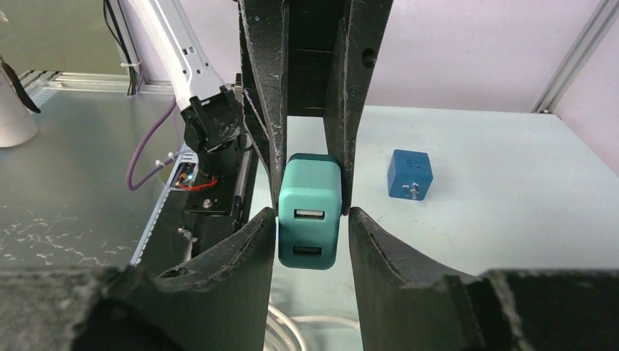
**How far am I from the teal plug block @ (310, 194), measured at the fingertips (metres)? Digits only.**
0.027

